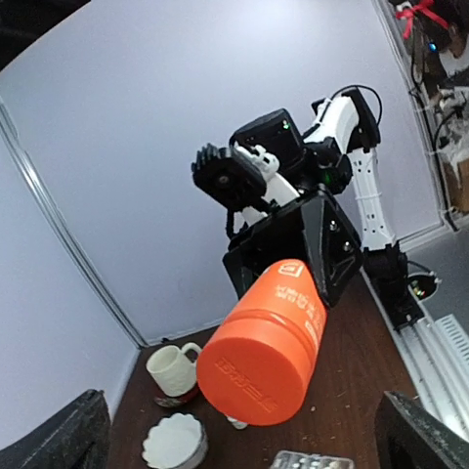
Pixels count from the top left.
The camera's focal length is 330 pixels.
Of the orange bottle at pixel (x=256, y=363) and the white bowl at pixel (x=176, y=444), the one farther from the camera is the white bowl.
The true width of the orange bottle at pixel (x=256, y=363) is 46 mm.
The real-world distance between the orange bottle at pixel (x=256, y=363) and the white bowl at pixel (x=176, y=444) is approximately 577 mm.
